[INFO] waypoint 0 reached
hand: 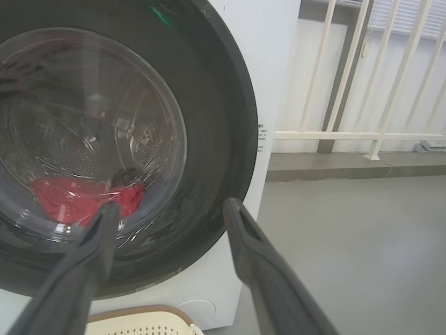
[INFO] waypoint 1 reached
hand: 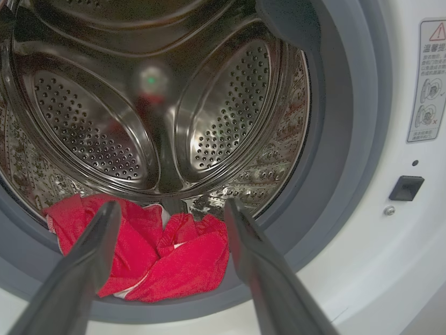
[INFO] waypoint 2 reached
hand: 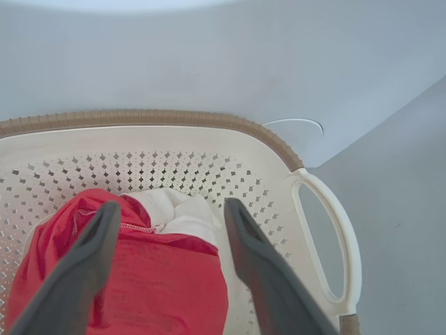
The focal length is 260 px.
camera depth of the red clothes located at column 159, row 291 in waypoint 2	21cm.
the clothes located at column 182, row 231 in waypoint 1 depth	29cm.
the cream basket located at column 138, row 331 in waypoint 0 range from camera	48cm.
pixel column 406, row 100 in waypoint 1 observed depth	19cm.
